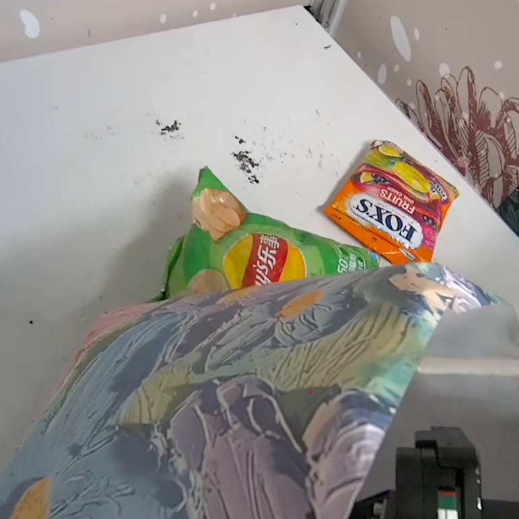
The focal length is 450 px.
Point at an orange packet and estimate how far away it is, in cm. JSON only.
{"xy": [392, 202], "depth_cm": 53.6}
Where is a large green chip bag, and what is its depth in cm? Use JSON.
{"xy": [239, 248], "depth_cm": 40.0}
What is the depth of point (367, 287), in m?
0.137
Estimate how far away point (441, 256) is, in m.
0.567
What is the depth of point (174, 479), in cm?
11.9
